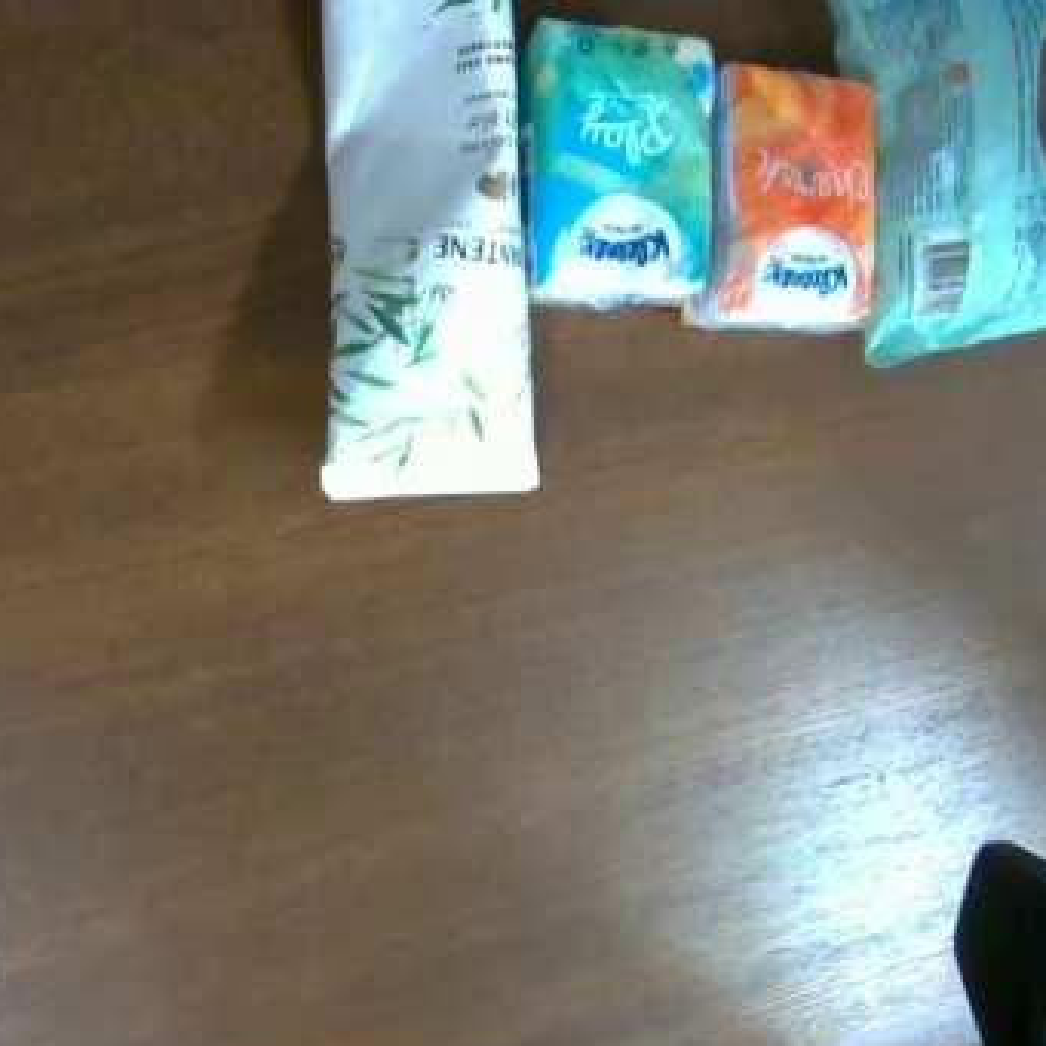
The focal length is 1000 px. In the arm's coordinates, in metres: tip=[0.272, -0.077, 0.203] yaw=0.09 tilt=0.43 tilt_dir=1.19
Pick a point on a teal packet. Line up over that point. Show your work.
Teal packet: at (986, 277)
Going straight down, the gripper lands at: (329, 610)
Offset right in the picture ≈ 0.200 m
Offset up in the picture ≈ 0.105 m
Picture right, in the arm's axes = (cos(yaw), sin(yaw)) = (cos(0.09), sin(0.09)) = (0.996, 0.090)
Picture up, in the arm's axes = (-sin(yaw), cos(yaw)) = (-0.090, 0.996)
Move = offset right × picture right + offset up × picture up = 0.200 × (0.996, 0.090) + 0.105 × (-0.090, 0.996) = (0.190, 0.123) m
Target = tip + move = (0.272, -0.077) + (0.190, 0.123) = (0.462, 0.046) m
Length of the move = √(0.190² + 0.123²) = 0.226 m
Lined up before moving (within 0.02 m)? 0.226 ≥ 0.02, so no
